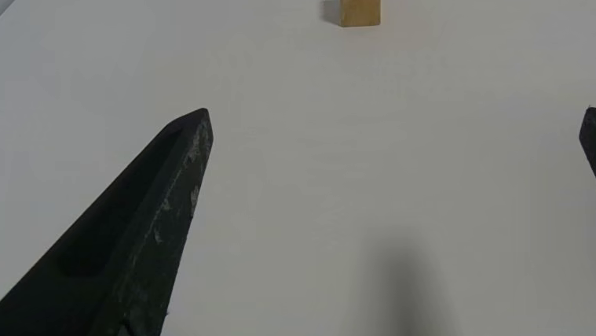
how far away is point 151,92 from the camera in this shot about 290 millimetres
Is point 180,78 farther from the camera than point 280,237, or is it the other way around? point 180,78
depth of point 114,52 about 318 millimetres
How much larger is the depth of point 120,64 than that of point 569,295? about 122 millimetres
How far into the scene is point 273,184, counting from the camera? about 239 millimetres
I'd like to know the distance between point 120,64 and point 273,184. about 136 millimetres
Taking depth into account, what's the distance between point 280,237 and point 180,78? about 126 millimetres
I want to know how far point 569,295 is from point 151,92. about 230 millimetres
